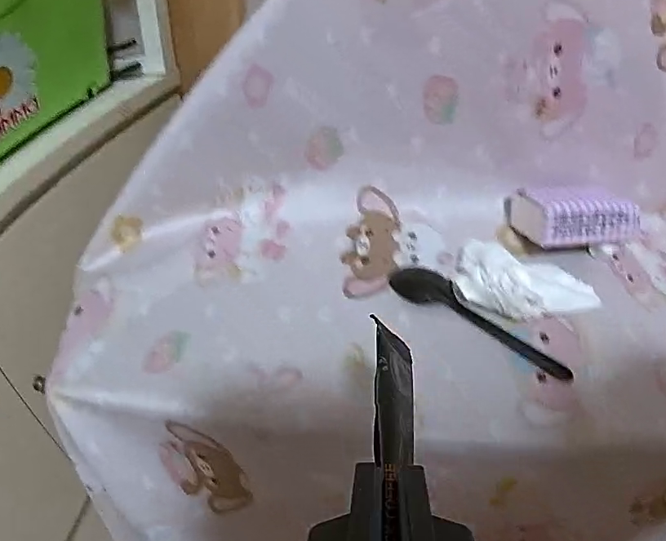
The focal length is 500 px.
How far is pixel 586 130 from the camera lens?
0.300 m

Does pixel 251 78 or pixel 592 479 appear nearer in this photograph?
pixel 592 479

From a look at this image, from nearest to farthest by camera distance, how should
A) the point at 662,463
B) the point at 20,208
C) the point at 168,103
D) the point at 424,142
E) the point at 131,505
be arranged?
the point at 662,463
the point at 131,505
the point at 424,142
the point at 20,208
the point at 168,103

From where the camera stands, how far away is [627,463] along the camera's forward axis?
0.628ft

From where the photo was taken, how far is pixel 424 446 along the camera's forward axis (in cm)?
20.4

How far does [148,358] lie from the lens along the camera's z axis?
24.8 centimetres

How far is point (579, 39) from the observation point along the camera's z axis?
0.266 meters

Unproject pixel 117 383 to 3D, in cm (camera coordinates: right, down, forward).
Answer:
(-11.2, 5.4, 23.6)

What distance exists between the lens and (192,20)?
28.58 inches

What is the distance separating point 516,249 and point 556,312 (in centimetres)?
6.4

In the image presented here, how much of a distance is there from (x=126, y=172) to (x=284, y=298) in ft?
1.370

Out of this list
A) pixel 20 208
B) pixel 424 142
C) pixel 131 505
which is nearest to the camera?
pixel 131 505

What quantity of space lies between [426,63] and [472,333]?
168 millimetres

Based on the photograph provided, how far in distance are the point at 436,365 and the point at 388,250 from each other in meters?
0.095

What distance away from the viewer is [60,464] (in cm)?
50.9

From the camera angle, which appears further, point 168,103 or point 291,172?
point 168,103

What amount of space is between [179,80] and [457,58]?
49.9cm

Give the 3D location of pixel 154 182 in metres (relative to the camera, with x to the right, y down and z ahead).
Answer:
(-0.117, -0.060, 0.313)

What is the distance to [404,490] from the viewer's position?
99 mm

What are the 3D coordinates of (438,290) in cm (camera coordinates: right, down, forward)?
(5.8, 1.1, 27.0)

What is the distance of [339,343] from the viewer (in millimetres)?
248

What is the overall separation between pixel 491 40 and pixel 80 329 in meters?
0.298

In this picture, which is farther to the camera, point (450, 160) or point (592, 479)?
point (450, 160)
